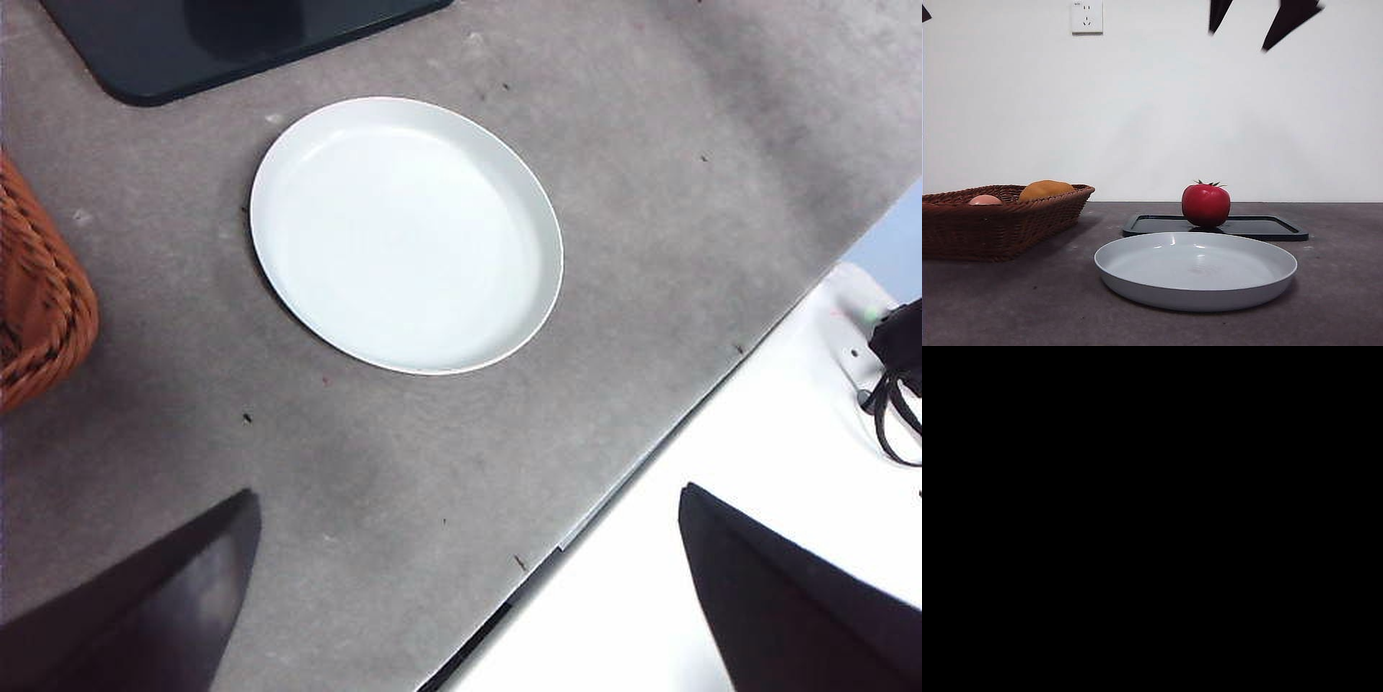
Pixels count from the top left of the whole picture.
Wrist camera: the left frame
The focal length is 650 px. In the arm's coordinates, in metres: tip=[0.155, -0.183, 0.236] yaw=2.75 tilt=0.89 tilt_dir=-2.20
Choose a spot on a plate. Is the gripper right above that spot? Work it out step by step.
Plate: at (406, 232)
Where the gripper would land: (346, 625)
Offset right in the image ≈ 0.016 m
Offset up in the image ≈ 0.216 m
Image right, in the arm's axes = (cos(yaw), sin(yaw)) = (cos(2.75), sin(2.75)) = (-0.924, 0.382)
Image up, in the arm's axes = (-sin(yaw), cos(yaw)) = (-0.382, -0.924)
Move = offset right * image right + offset up * image up = 0.016 * (-0.924, 0.382) + 0.216 * (-0.382, -0.924) = (-0.097, -0.193) m
Target = tip + move = (0.155, -0.183) + (-0.097, -0.193) = (0.058, -0.376) m
Distance to move = sqrt((-0.097)^2 + (-0.193)^2) = 0.216 m
Lined up (within 0.02 m)? 0.216 >= 0.02, so no
